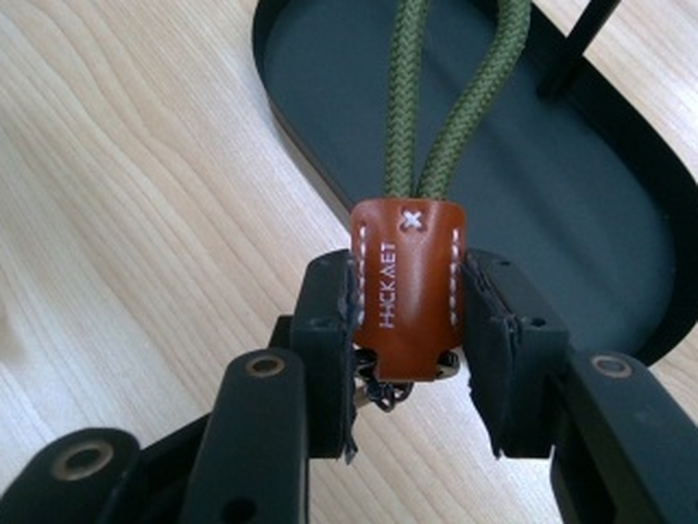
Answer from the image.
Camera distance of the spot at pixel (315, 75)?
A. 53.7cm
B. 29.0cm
B
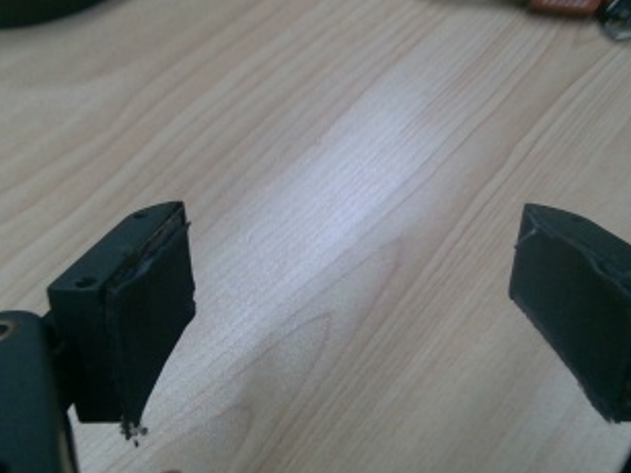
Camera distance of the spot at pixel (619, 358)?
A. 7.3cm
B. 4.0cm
A
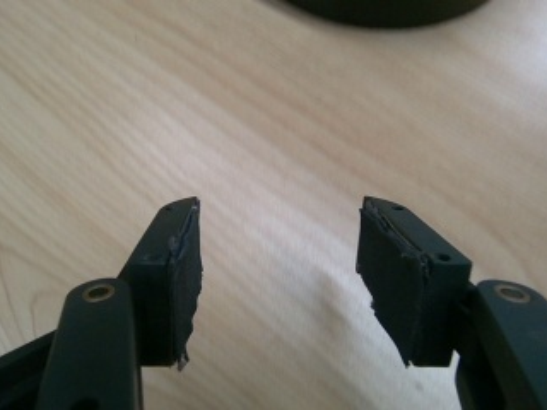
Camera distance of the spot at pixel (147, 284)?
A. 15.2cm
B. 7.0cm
B
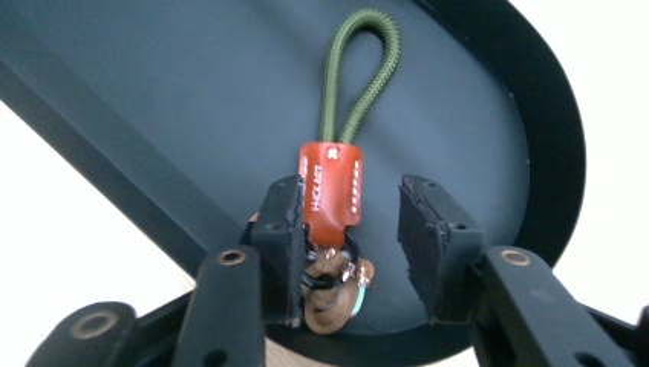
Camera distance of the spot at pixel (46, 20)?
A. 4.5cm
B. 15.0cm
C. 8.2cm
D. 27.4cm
B
